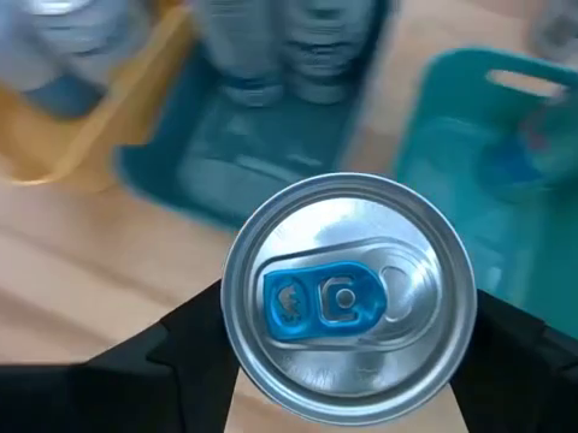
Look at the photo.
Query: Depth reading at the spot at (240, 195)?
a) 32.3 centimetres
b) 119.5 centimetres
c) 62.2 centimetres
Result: a
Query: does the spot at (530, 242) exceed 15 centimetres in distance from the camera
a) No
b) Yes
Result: b
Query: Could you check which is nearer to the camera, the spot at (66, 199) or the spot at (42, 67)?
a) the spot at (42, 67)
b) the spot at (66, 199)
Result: a
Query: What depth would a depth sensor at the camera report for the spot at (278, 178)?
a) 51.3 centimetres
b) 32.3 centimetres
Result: b
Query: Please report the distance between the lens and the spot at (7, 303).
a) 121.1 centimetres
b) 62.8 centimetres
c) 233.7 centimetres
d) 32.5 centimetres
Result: d
